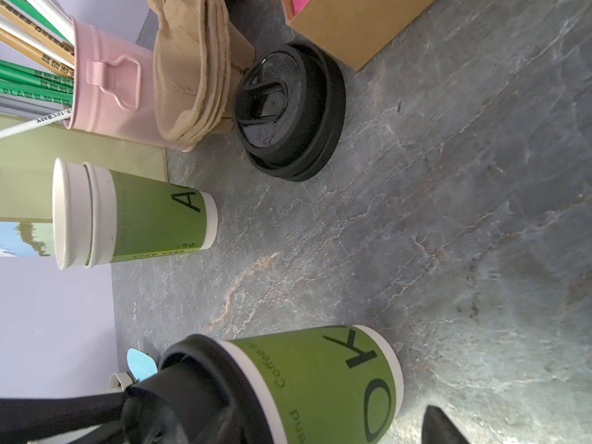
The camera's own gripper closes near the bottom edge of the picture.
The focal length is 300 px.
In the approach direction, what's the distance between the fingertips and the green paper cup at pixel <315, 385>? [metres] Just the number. 0.028
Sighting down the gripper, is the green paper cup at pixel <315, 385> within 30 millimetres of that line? yep
